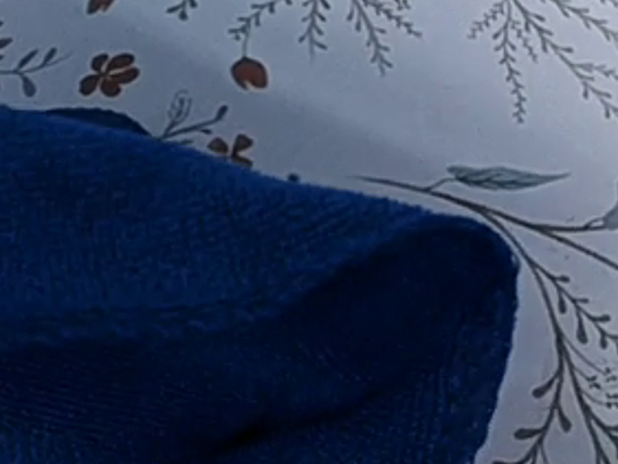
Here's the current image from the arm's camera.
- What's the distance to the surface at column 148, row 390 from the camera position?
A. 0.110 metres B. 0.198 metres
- A. 0.110 metres
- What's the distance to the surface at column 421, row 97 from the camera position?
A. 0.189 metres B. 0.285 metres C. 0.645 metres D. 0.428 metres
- A. 0.189 metres
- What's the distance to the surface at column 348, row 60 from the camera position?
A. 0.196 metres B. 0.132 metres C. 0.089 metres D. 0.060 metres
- A. 0.196 metres
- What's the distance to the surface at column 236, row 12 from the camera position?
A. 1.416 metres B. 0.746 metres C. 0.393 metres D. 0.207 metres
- D. 0.207 metres
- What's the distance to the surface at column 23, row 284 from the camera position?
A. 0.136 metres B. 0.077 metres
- B. 0.077 metres
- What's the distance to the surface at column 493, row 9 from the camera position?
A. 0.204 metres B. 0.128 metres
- A. 0.204 metres
